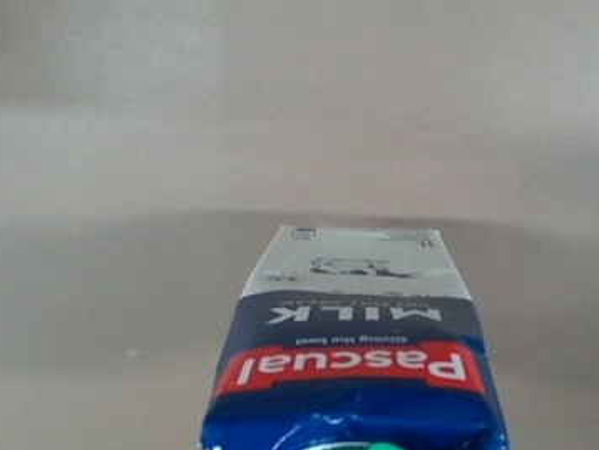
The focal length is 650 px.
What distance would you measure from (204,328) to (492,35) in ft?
0.797

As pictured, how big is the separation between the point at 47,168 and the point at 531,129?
0.279 meters

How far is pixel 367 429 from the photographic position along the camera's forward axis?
12.3cm

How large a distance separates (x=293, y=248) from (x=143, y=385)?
210 mm

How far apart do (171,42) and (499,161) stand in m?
0.197

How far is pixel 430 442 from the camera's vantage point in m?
0.123

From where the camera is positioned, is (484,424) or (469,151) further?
(469,151)

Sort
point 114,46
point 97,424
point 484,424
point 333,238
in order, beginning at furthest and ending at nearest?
point 97,424 > point 114,46 > point 333,238 > point 484,424

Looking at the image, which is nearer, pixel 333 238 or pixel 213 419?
pixel 213 419

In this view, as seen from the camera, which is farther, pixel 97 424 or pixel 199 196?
pixel 97 424

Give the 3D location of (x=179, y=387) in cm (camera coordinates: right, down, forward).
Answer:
(-7.4, 10.2, 41.4)

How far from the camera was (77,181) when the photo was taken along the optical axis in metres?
0.393

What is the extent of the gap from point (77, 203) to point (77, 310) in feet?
0.213

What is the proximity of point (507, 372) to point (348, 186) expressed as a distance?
15.9cm

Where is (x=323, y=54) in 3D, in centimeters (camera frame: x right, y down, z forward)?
(1.5, -9.5, 37.3)

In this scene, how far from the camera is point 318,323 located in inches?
6.56

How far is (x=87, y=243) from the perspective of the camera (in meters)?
0.399

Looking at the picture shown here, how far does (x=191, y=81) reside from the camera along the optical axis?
37.9 centimetres

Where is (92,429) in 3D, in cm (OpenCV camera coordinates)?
(-12.9, 12.9, 42.2)

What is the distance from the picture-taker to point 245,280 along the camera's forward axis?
1.313 feet

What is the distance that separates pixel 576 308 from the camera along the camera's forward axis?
1.289ft

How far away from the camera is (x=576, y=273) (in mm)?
389

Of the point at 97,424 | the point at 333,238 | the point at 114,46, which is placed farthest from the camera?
the point at 97,424
